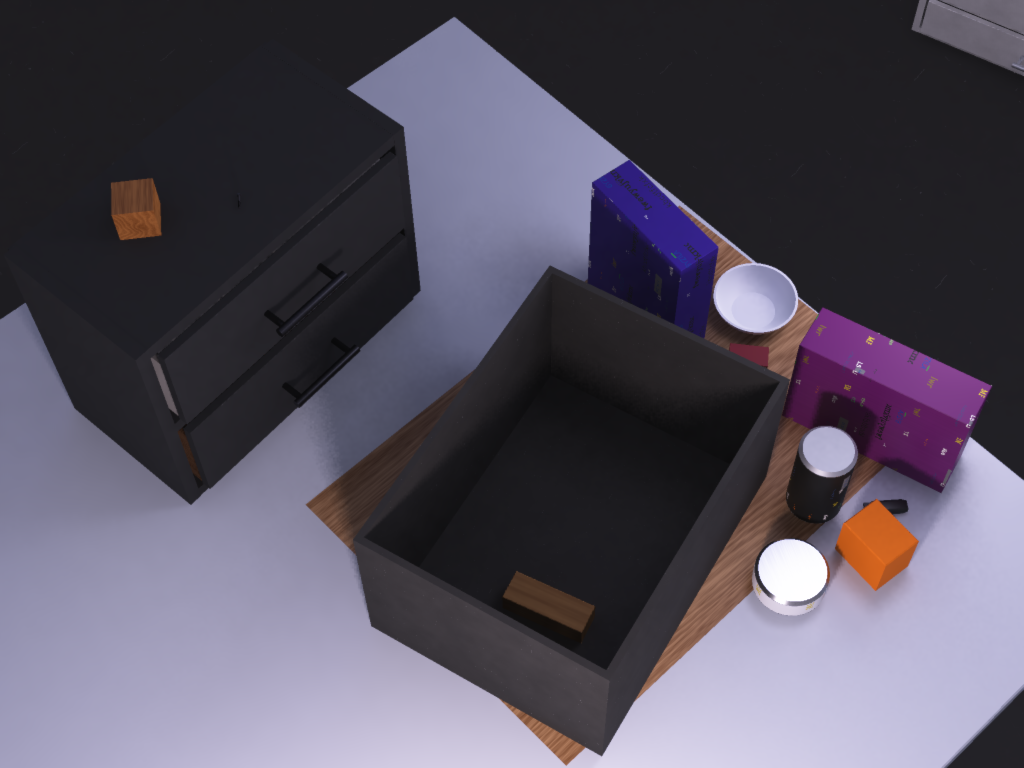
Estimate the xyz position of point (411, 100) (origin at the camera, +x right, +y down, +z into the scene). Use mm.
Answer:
(-139, -392, 2298)

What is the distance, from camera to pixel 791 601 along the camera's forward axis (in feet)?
6.093

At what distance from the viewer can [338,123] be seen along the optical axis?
1862 millimetres

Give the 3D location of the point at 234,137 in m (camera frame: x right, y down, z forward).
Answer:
(-0.310, -0.275, 1.853)

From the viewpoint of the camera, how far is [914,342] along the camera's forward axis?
3138 millimetres

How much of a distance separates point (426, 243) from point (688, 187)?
1279mm

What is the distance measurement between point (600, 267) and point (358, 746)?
0.659 metres

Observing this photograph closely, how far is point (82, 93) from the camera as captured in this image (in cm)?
349.3

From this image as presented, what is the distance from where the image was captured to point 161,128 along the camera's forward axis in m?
1.862

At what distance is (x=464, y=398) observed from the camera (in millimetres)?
1791

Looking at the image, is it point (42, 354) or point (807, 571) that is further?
point (42, 354)

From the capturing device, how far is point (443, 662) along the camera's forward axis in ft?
6.056

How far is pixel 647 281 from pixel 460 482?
0.327 meters

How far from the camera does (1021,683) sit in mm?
1840

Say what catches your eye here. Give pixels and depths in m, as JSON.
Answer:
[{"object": "box", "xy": [884, 398], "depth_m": 1.879}, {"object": "bowl", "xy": [755, 298], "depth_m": 2.111}]

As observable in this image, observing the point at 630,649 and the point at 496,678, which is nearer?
the point at 630,649

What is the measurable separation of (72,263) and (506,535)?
1.901 ft

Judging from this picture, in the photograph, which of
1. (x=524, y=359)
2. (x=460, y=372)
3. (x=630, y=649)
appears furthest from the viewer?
(x=460, y=372)
